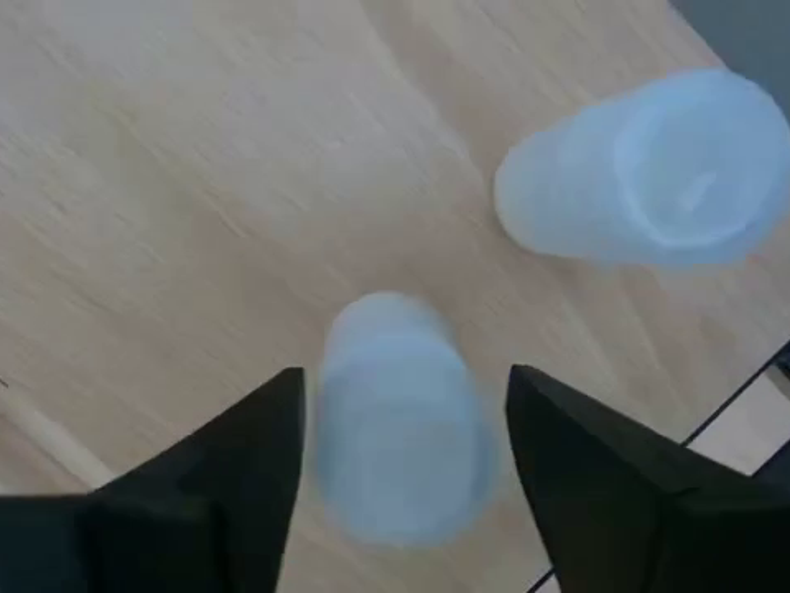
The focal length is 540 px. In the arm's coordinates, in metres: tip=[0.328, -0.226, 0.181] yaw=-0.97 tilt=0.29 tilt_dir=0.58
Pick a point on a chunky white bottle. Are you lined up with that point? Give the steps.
Chunky white bottle: pixel (404, 462)
Where the gripper would land: (407, 391)
Gap right in the picture ~ -0.002 m
Gap up in the picture ~ -0.007 m
Picture right, in the arm's axes = (cos(yaw), sin(yaw)) = (cos(-0.97), sin(-0.97)) = (0.565, -0.825)
Picture up, in the arm's axes = (-sin(yaw), cos(yaw)) = (0.825, 0.565)
Move = gap right * picture right + gap up * picture up = -0.002 * (0.565, -0.825) + (-0.007) * (0.825, 0.565) = (-0.007, -0.002) m
Goal = tip + move = (0.328, -0.226) + (-0.007, -0.002) = (0.321, -0.228) m
Distance to move = sqrt((-0.007)**2 + (-0.002)**2) = 0.007 m
Lined up (within 0.02 m)? 0.007 < 0.02, so yes
